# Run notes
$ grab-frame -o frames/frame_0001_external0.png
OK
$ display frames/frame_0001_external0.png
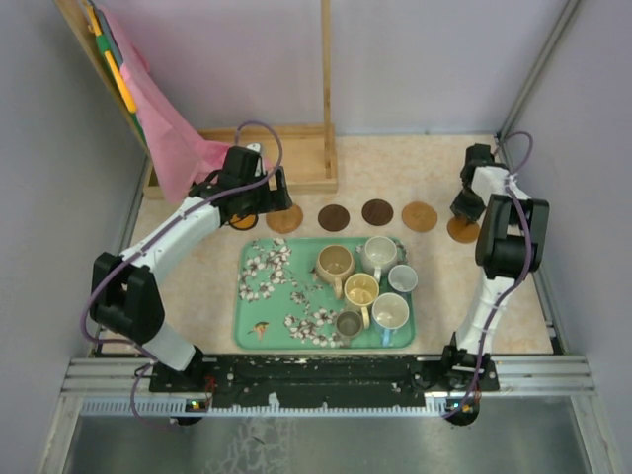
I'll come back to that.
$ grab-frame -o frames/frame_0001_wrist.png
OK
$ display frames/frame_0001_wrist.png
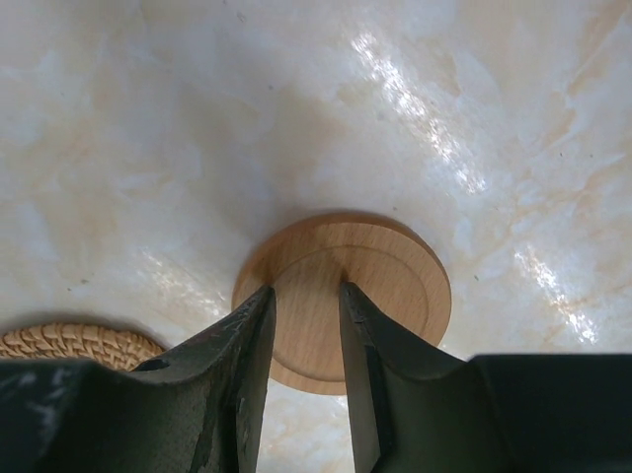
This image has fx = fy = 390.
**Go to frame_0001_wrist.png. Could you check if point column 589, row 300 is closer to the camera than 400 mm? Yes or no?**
yes

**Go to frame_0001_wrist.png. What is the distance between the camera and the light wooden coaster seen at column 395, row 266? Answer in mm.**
150 mm

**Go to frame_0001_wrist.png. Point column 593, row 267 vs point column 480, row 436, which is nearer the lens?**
point column 480, row 436

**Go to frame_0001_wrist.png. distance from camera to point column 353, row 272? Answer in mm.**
151 mm

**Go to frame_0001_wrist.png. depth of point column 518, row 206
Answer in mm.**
147 mm

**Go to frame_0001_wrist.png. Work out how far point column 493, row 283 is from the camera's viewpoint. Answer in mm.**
163 mm

